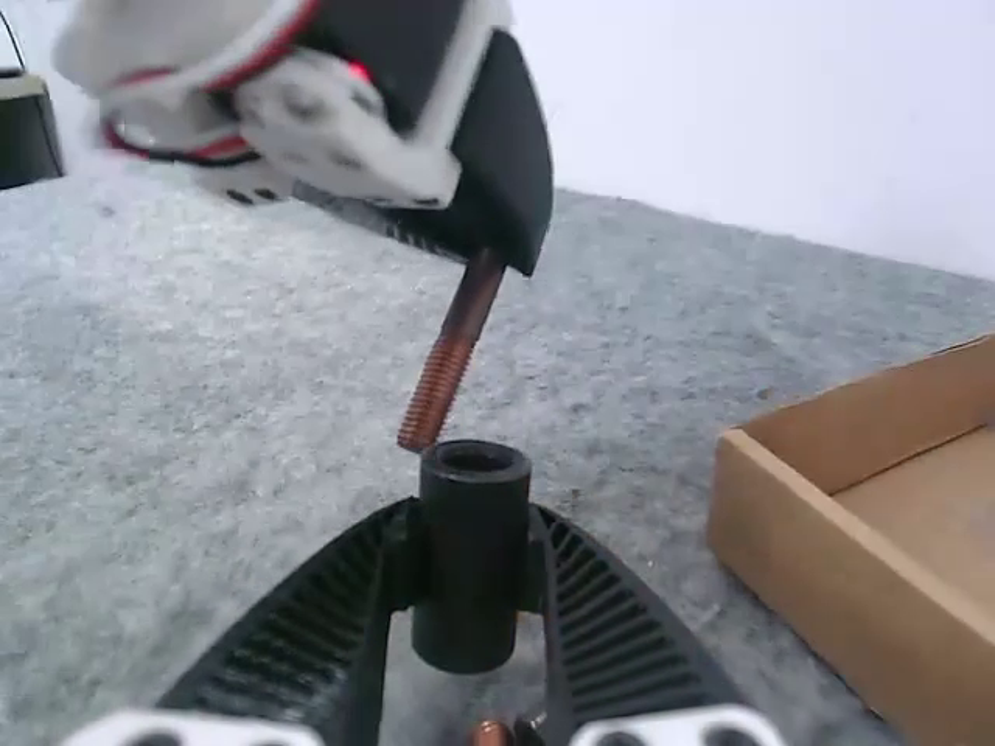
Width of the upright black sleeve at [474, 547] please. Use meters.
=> 0.017 meters.
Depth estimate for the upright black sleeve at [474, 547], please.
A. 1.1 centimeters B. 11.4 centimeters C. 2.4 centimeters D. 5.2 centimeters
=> B.
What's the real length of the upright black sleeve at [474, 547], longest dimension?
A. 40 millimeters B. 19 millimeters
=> A.
